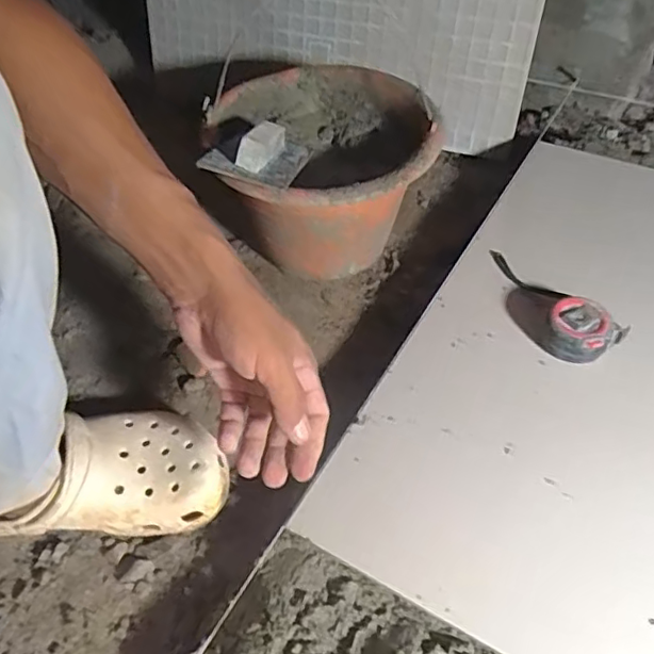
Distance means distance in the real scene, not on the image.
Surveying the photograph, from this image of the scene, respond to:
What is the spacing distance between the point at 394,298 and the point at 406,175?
0.509 feet

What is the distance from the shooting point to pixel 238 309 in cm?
39.0

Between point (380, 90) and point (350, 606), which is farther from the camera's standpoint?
point (380, 90)

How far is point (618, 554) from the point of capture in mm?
451

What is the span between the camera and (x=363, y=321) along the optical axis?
689 millimetres

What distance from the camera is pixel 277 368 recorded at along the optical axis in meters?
0.396

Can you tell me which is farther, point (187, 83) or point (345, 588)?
point (187, 83)

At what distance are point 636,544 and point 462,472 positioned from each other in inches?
5.32

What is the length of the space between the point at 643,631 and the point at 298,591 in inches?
9.40

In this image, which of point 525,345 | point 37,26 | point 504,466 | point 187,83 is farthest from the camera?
point 187,83

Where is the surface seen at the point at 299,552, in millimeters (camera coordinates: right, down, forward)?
(-21, 175, 475)

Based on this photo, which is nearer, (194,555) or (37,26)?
(37,26)

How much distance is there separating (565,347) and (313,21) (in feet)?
1.976

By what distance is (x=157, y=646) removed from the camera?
0.484m

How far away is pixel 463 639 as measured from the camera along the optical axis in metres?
0.429

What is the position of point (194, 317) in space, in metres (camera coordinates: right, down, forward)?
(-0.088, -0.006, 0.407)

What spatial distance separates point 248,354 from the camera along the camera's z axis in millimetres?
393

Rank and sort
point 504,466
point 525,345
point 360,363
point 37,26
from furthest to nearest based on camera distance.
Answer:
point 360,363 > point 525,345 > point 504,466 > point 37,26

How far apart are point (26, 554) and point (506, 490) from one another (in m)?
0.416

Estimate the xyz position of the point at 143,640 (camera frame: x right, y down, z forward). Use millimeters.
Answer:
(-145, 248, 484)

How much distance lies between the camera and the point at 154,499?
20.03 inches

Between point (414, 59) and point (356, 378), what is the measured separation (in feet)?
1.579

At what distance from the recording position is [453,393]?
1.819 ft
